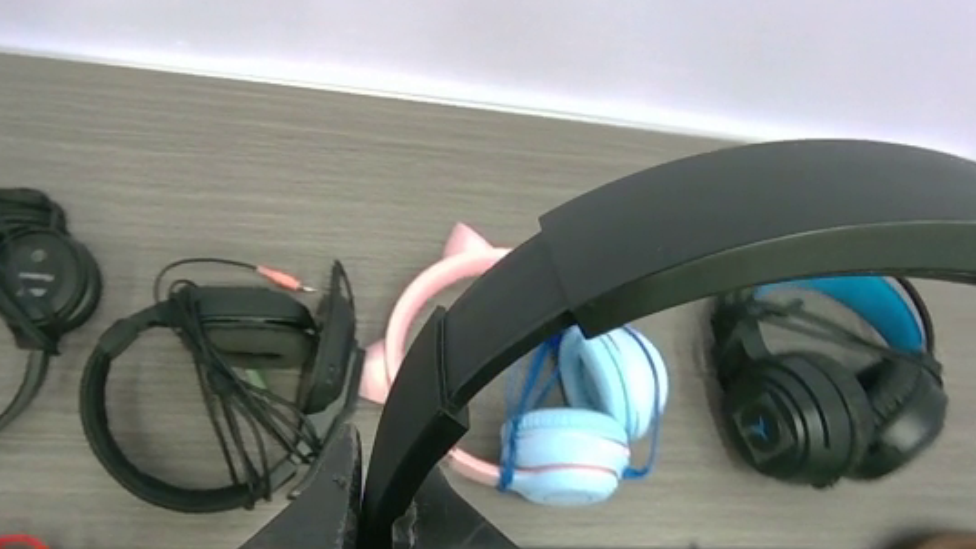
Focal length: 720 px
Prompt: Which way would a fan aimed from the headphones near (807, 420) at the earcup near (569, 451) push the air, left or right as seen by the camera?
Response: left

Prompt: Would shifting the earcup to the right, in the camera's view, reduce its clearance from the headphones?
Response: yes

